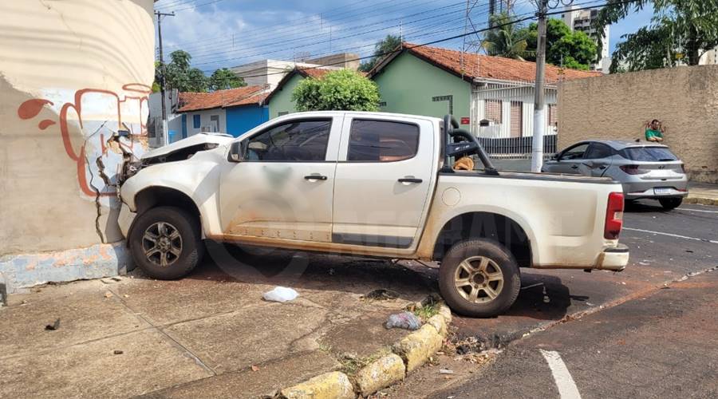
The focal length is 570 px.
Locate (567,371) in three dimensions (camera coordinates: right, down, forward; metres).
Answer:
(1.55, 1.28, 4.21)

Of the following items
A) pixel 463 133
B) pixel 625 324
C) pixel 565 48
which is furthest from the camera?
pixel 565 48

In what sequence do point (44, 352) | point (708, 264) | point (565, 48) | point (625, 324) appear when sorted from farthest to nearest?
1. point (565, 48)
2. point (708, 264)
3. point (625, 324)
4. point (44, 352)

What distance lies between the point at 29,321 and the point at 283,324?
217 centimetres

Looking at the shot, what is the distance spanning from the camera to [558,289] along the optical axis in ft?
21.2

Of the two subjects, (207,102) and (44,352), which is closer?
(44,352)

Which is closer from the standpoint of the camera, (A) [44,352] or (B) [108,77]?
(A) [44,352]

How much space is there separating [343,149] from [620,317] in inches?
124

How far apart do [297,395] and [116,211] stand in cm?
382

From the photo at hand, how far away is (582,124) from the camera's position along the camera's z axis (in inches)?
772

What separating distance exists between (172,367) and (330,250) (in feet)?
6.94

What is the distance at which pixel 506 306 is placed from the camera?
5.27 metres

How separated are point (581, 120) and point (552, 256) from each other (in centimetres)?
1589

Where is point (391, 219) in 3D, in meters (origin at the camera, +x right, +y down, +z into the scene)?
(0.31, 0.19, 5.47)

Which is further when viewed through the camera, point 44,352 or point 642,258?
point 642,258

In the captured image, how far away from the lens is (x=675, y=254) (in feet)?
26.8

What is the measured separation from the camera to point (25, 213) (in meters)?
5.82

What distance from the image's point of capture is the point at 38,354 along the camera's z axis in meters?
4.17

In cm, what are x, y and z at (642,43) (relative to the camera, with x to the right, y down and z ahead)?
(1054, -580, 2105)

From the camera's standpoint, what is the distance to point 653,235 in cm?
960

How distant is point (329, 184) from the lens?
5.55m

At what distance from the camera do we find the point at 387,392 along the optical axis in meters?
3.94

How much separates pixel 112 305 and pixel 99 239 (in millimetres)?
1182
